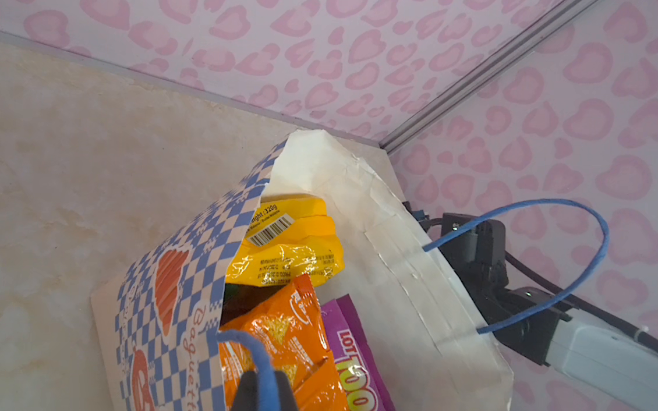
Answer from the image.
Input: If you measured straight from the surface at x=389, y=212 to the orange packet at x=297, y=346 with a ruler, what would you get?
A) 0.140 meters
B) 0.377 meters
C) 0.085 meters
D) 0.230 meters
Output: A) 0.140 meters
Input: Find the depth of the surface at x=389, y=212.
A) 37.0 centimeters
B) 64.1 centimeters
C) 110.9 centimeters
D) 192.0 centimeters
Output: A) 37.0 centimeters
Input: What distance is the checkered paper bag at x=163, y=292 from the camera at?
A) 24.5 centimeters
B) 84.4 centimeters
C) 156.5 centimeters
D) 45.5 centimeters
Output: A) 24.5 centimeters
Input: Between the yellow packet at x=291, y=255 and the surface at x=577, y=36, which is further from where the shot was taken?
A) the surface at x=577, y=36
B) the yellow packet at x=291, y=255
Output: A) the surface at x=577, y=36
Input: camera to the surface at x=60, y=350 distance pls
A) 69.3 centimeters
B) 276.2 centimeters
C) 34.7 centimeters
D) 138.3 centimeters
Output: C) 34.7 centimeters
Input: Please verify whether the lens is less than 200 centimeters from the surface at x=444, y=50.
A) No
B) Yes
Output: B) Yes
